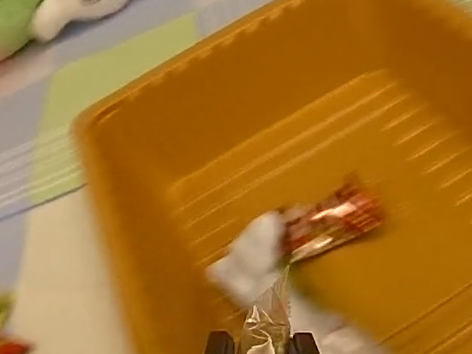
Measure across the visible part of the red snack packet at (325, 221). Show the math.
Physical span ≈ 5.1 cm
Opposite edges: (282, 244), (374, 197)
Span in the image = sqrt((374 - 282)^2 + (244 - 197)^2) = 103 px
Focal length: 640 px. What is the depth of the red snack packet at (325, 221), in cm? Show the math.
Distance from the camera = focal length * physical span / span in the image = 640 * 5.1 / 103 = 31.7 cm
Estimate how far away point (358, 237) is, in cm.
32.0
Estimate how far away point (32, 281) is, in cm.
39.2
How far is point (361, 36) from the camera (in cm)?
39.0
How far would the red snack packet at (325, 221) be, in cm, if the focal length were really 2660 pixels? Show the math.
Distance from the camera = focal length * physical span / span in the image = 2660 * 5.1 / 103 = 131.7 cm
